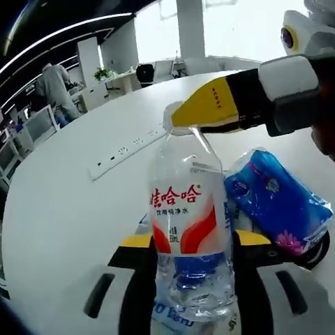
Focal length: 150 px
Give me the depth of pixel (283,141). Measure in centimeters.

25.6 centimeters

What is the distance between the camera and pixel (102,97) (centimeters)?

250.5 centimeters

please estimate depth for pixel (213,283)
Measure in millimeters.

71 millimeters

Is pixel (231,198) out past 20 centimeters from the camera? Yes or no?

no

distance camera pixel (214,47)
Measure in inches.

70.9 inches

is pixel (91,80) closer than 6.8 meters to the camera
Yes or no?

yes

